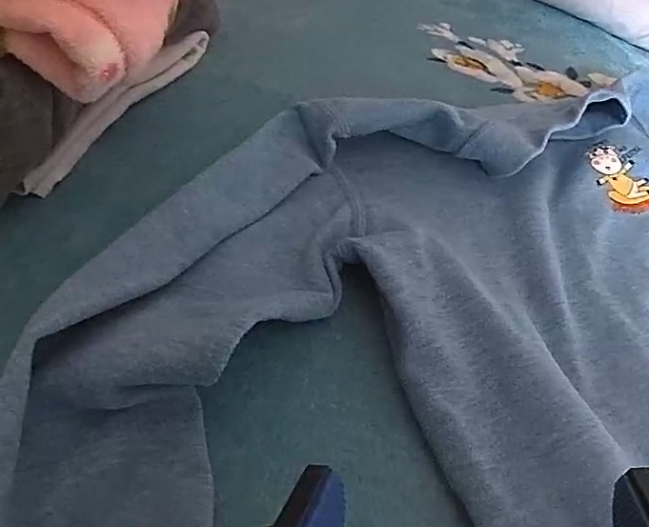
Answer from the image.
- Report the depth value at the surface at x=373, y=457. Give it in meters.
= 0.199
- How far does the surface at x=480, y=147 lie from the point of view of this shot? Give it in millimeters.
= 307
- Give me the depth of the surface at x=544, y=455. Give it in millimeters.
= 200
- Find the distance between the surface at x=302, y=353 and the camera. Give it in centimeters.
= 22.4
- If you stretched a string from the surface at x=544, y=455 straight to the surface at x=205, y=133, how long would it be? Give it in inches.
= 9.0
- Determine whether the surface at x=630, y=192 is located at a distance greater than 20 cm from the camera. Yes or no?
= yes
